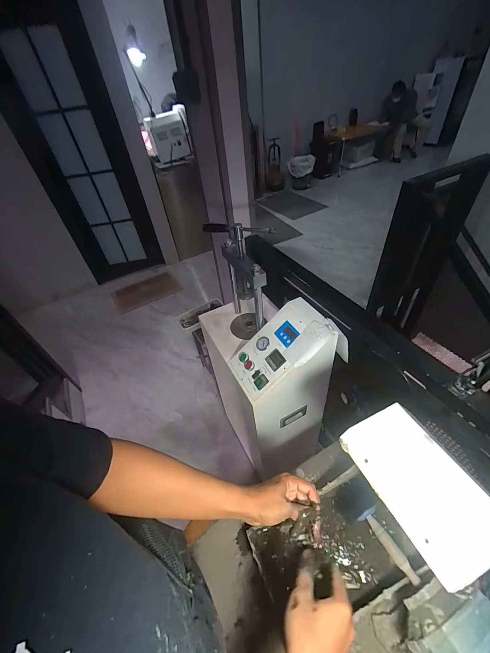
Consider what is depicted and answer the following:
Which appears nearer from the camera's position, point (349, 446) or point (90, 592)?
point (90, 592)

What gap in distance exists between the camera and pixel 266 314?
1.022 m

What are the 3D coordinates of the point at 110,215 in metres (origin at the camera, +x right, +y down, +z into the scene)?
(-1.136, -0.936, 2.322)

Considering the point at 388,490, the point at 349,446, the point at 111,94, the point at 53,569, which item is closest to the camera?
the point at 53,569

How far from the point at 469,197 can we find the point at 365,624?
2.035 m

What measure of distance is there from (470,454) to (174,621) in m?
0.660

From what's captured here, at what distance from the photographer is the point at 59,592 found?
8.51 inches

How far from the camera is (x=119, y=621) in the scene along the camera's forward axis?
0.819 feet

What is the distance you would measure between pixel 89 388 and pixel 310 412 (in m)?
1.430

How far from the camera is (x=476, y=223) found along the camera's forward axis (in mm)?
1705

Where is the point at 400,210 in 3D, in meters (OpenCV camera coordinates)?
(0.826, -0.615, 1.459)

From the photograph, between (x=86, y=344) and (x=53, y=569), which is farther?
(x=86, y=344)

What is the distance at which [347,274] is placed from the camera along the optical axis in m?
2.292

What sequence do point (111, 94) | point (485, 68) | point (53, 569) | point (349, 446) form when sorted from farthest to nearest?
point (111, 94) > point (485, 68) > point (349, 446) > point (53, 569)

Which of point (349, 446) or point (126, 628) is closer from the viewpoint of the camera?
point (126, 628)

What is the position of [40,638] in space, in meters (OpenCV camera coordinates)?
(-0.143, 0.218, 0.192)

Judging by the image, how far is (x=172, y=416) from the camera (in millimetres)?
1587

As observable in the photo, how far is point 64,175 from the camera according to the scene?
2.061 m

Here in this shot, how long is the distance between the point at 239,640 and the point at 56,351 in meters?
2.111

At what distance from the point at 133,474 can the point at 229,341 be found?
58.7cm

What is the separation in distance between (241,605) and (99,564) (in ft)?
1.382

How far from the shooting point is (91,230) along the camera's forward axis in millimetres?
2446

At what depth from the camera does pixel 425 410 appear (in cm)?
70.6
